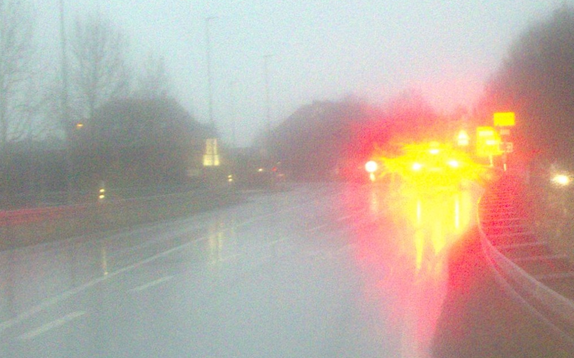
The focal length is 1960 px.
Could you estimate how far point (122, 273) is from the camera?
2077 inches

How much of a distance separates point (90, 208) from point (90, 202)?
17cm

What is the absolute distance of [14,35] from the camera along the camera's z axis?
56.4m

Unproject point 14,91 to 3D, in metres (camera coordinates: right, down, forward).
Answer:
(-7.78, -2.48, 55.82)

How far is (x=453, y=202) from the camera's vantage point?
7460 cm

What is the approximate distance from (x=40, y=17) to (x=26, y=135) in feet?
11.3

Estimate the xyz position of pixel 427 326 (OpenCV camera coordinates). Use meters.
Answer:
(1.26, 1.32, 17.70)

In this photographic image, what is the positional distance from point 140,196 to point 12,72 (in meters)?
6.44

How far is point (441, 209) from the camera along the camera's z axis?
74.6 meters

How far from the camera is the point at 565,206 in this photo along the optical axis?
27.3 feet

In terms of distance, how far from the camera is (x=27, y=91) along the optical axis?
5609 cm

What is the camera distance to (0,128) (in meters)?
56.2

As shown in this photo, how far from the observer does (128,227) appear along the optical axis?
52652 mm

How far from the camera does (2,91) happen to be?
56.2m

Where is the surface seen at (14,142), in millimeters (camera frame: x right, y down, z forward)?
(-7817, -1060, 56175)
